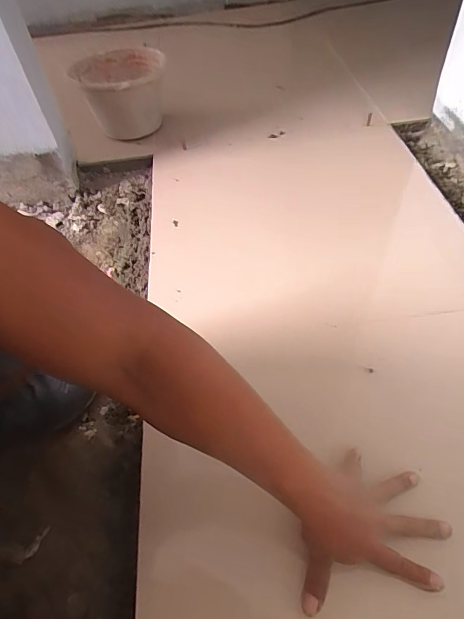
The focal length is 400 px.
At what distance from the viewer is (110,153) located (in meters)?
1.003

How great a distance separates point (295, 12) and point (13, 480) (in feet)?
5.520

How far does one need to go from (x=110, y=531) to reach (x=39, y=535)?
0.096 meters

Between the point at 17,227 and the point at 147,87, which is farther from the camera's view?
the point at 147,87

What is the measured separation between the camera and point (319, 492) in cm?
36.3

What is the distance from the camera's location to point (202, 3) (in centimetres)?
141.0

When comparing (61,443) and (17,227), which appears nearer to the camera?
(17,227)

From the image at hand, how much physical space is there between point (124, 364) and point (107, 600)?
345mm

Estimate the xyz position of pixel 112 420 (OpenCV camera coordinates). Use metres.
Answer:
(-0.181, 0.169, 0.602)

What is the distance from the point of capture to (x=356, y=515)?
0.394 metres

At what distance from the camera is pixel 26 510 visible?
0.537 meters

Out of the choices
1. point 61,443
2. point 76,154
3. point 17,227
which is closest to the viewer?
point 17,227

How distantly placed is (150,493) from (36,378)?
305 mm

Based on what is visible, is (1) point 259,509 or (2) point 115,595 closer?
(2) point 115,595

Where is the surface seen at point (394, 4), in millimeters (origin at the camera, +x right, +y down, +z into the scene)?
(626, -1170, 1524)

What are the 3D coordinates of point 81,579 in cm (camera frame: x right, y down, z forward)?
(-18.1, 32.5, 47.7)

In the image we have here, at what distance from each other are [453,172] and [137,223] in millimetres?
723

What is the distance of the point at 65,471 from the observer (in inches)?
22.18

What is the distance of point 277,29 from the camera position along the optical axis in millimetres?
1385

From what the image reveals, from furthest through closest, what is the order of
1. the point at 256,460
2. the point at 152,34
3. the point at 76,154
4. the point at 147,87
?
the point at 152,34, the point at 76,154, the point at 147,87, the point at 256,460

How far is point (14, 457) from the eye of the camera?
0.589m

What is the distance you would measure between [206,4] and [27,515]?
1601 millimetres

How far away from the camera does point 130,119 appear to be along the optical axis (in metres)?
0.949
